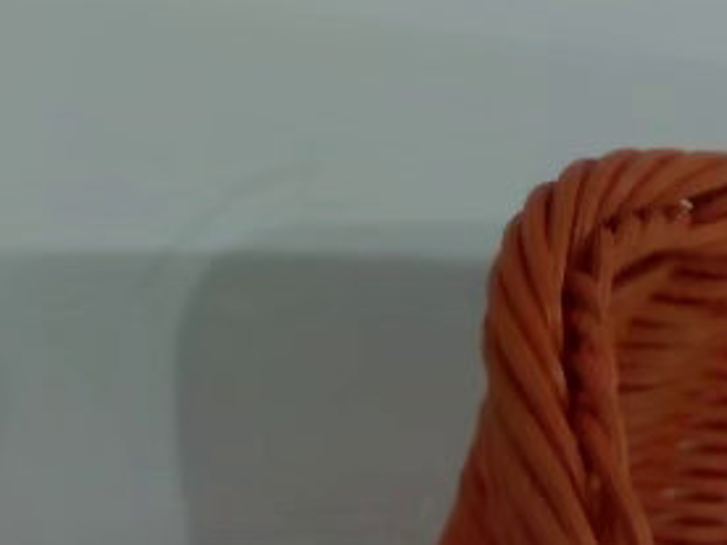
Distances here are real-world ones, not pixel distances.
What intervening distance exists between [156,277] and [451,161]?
0.072 metres

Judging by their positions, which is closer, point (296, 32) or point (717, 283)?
point (717, 283)

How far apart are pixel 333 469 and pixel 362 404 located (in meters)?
0.015

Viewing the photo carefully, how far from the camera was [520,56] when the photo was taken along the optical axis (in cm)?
35.0

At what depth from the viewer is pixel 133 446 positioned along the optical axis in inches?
10.62

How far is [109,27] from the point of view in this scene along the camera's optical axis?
1.011 ft

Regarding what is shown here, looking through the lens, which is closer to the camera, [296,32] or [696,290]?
[696,290]

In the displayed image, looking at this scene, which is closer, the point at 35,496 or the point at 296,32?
the point at 35,496

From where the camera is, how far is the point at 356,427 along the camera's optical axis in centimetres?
29.0

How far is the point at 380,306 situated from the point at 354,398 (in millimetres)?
21

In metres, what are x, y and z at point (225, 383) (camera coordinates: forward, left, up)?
(0.283, 0.024, -0.020)

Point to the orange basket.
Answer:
(607, 448)

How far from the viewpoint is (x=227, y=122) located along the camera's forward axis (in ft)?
1.015

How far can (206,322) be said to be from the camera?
287 mm

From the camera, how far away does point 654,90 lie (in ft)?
1.187

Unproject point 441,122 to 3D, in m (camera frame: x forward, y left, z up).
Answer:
(0.331, -0.016, 0.031)

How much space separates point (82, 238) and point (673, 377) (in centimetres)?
10.5

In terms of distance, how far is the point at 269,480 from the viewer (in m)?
0.278
